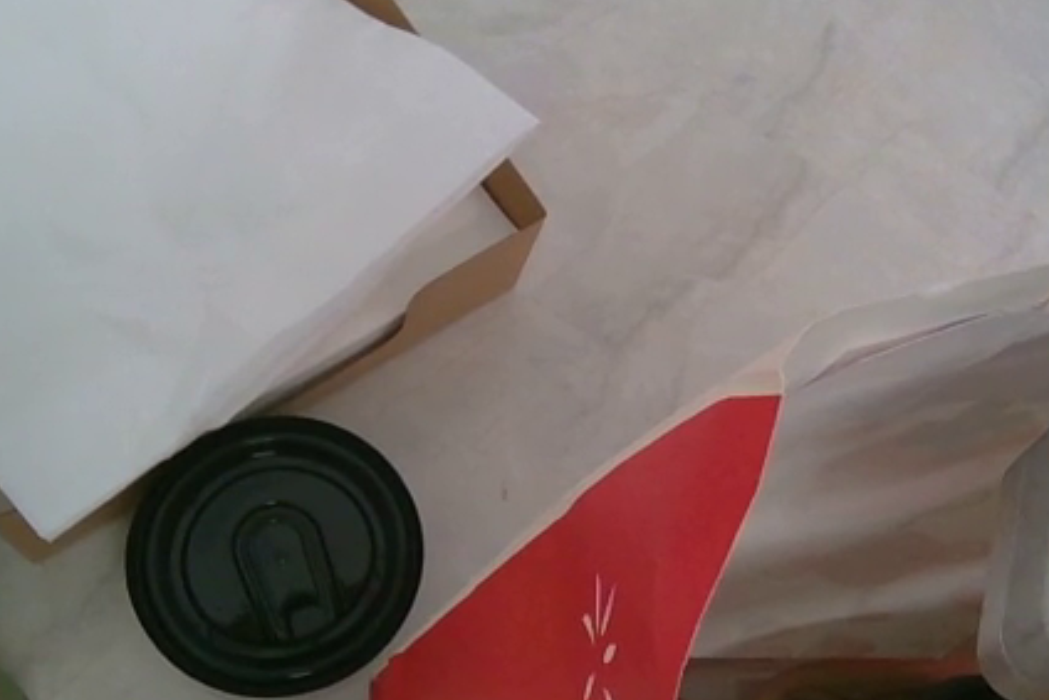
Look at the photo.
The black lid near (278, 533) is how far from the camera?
About 327 mm
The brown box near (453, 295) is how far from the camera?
About 365 mm
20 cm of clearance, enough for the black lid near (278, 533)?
Yes
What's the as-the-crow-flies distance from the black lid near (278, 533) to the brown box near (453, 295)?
About 107 mm
